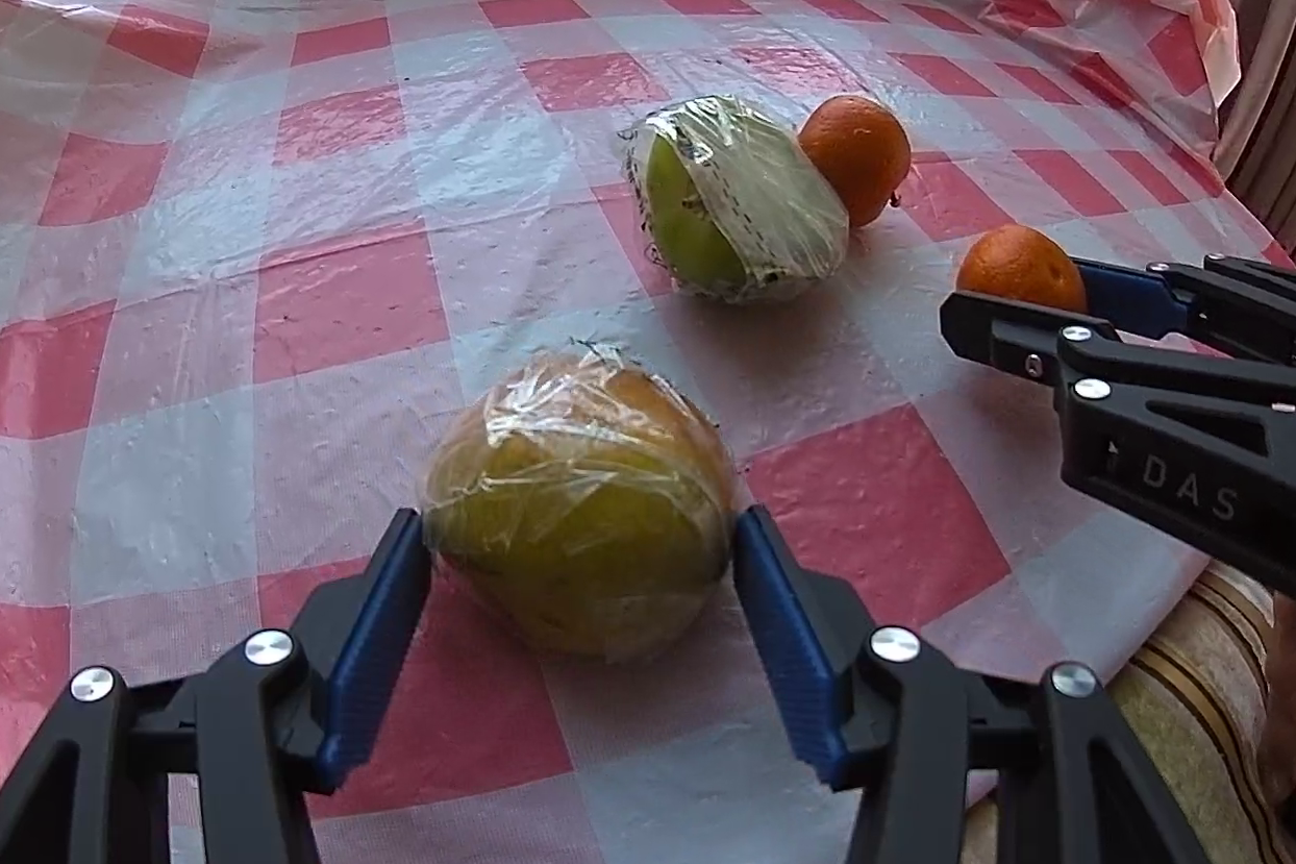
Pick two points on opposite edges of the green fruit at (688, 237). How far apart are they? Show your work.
True size ≈ 3.6 cm
Edge pixels: (647, 166), (719, 288)
Size in the image = √((719 − 647)² + (288 − 166)²) = 142 px
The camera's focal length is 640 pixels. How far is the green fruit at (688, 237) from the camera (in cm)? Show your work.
Depth = focal length × true size ÷ size in the image = 640 × 3.6 ÷ 142 = 16.2 cm
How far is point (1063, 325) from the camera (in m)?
0.122
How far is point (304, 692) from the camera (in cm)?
6.9
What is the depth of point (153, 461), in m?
0.141
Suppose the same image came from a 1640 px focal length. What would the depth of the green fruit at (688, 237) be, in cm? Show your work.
Depth = focal length × true size ÷ size in the image = 1640 × 3.6 ÷ 142 = 41.6 cm
